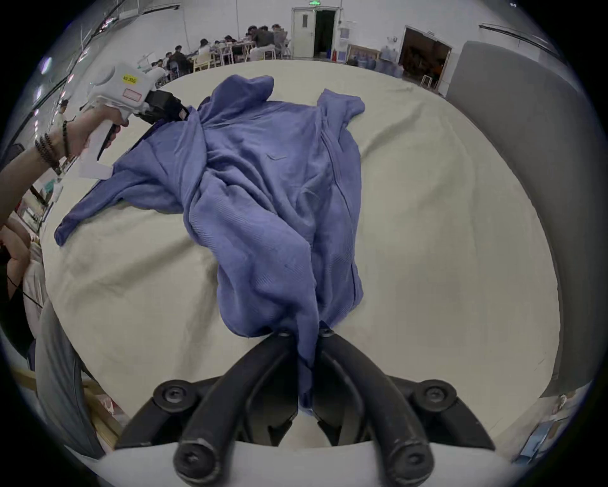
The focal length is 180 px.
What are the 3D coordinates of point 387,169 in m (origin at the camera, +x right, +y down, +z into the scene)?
(0.098, -0.086, 0.184)

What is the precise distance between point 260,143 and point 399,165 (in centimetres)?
16.5

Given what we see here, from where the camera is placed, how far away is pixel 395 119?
0.266 metres

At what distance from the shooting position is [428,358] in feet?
0.345

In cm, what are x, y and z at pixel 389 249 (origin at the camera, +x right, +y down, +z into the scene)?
(7.0, 0.5, 13.6)

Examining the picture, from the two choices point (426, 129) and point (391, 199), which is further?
point (426, 129)

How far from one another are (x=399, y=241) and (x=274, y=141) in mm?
139

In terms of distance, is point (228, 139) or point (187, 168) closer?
point (187, 168)

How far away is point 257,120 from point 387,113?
0.926ft

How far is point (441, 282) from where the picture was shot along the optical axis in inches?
4.88

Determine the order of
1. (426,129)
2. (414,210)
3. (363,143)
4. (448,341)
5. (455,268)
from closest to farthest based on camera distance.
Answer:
(448,341) < (455,268) < (414,210) < (363,143) < (426,129)

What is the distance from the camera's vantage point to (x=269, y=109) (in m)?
0.167

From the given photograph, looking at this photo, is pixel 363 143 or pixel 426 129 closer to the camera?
pixel 363 143

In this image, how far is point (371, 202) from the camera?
15.8 cm

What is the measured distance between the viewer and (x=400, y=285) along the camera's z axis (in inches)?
4.86

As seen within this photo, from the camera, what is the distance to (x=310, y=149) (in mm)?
139

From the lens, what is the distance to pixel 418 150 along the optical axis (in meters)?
0.217

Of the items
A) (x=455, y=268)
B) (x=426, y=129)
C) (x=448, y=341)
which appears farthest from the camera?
(x=426, y=129)

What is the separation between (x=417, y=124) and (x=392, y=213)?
11.75 inches

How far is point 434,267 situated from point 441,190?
0.382 feet

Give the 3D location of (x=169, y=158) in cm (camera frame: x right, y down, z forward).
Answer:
(-12.7, -8.0, 12.6)

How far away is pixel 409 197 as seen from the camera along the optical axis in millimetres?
165

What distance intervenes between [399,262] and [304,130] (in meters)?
0.143
